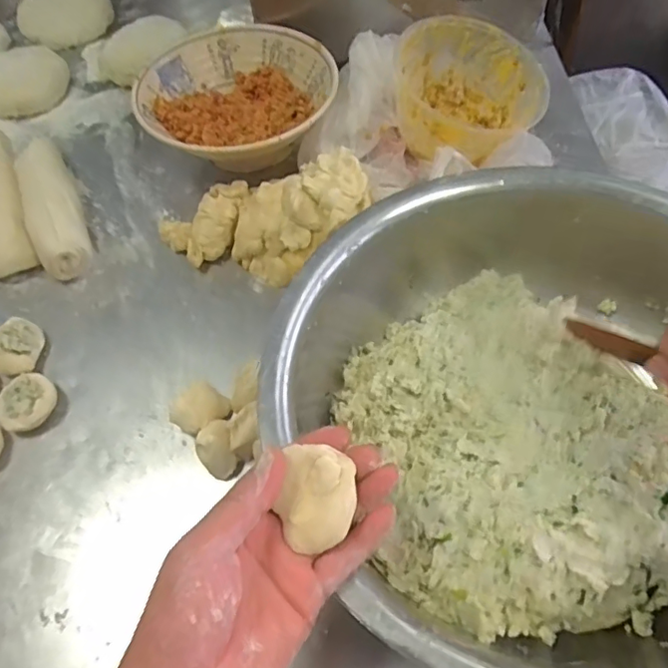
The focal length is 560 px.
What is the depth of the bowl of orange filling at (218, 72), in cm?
64.3
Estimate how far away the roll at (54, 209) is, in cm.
61.9
